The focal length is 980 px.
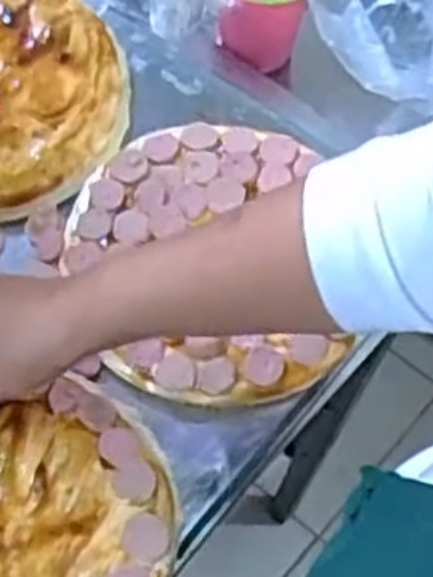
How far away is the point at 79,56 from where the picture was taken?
70.6cm

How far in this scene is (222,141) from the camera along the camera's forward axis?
2.217 feet

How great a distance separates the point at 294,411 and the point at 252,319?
0.500 ft

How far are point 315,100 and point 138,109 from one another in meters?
0.150

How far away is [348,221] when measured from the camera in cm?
42.9

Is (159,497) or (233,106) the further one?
(233,106)

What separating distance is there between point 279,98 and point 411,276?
351 mm

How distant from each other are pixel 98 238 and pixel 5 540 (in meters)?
0.207

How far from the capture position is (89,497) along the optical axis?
553 millimetres

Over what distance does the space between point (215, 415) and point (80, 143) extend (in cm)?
21.1

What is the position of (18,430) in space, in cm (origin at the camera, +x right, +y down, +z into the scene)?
(-11.9, 8.5, 57.8)

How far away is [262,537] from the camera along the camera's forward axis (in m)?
1.413

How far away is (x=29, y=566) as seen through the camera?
53.7cm

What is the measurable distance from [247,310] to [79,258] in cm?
19.9

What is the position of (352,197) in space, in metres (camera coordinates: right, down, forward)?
(0.057, -0.038, 0.431)

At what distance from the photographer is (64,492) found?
55.4 cm

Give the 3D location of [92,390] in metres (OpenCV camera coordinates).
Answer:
(-0.077, 0.063, 0.601)

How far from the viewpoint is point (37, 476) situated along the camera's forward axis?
0.560 meters

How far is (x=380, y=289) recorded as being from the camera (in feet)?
1.443

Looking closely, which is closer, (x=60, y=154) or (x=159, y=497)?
(x=159, y=497)
